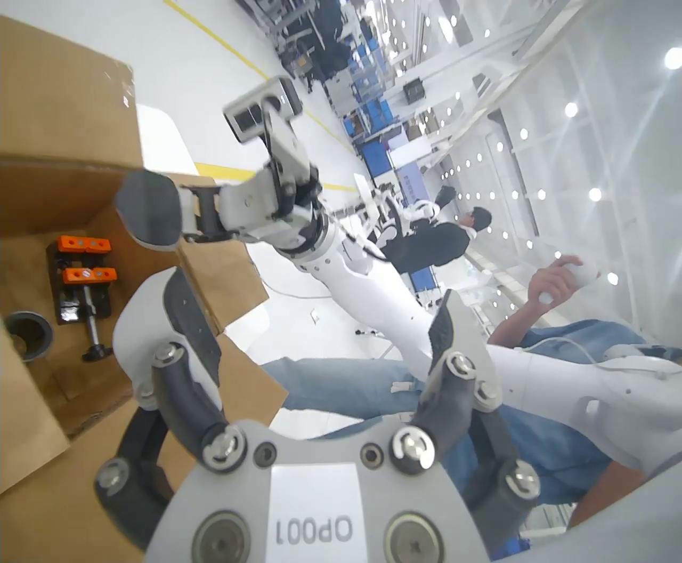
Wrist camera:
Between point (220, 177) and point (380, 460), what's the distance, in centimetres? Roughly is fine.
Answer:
The distance of point (220, 177) from point (380, 460) is about 197 cm.
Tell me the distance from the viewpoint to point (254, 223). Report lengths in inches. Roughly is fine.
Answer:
Point (254, 223) lies at roughly 8 in from the camera.
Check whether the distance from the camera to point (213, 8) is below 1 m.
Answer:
no
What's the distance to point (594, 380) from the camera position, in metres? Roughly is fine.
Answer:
The range from the camera to point (594, 380) is 0.35 m.
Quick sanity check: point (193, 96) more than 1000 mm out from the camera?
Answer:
yes
